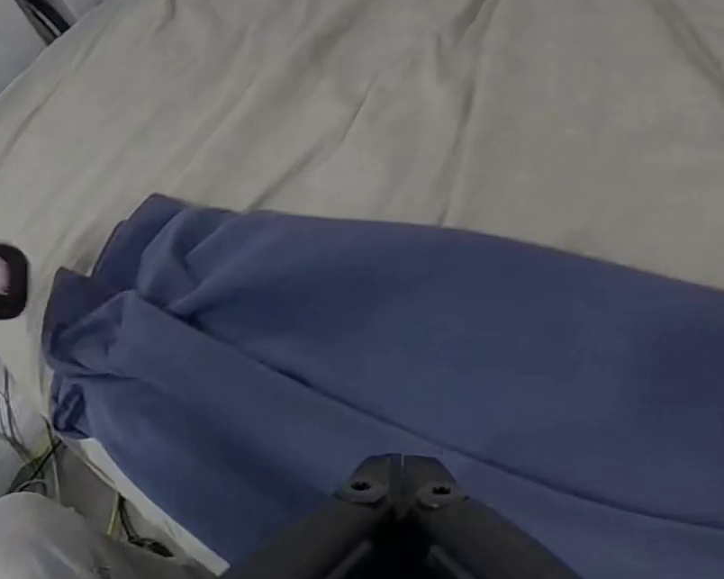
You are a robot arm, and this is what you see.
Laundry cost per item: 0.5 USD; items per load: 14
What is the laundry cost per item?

The laundry cost is 0.5 USD per item.

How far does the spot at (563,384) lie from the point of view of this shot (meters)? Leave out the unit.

0.173

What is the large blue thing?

It is a piece of blue fabric, loosely folded and wrinkled.

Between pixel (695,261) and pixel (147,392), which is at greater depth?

pixel (147,392)

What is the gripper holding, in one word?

Nothing

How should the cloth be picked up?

Pinch a raised fold or an edge of the fabric and lift it slowly.

